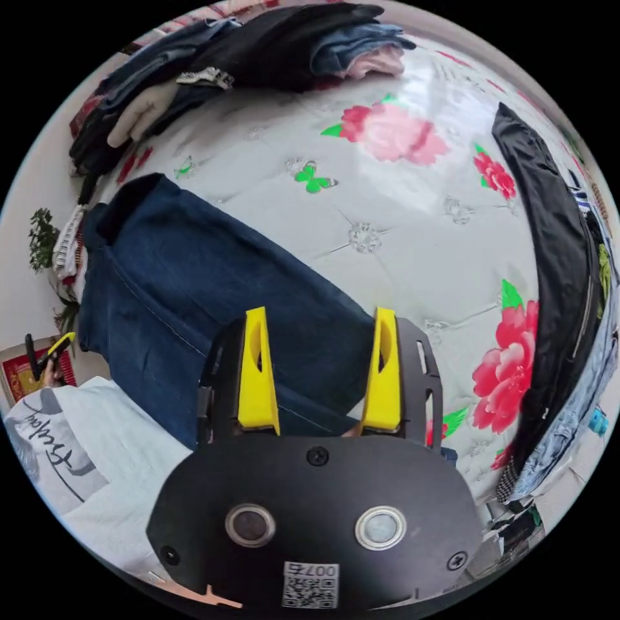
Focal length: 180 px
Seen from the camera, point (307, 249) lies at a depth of 16.9 centimetres.
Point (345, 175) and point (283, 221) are 8.2 centimetres apart.
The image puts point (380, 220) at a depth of 15.4 centimetres.
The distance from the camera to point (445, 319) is 15.1 centimetres.
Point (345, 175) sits 15.4 centimetres from the camera.
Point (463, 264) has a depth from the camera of 14.2 centimetres.
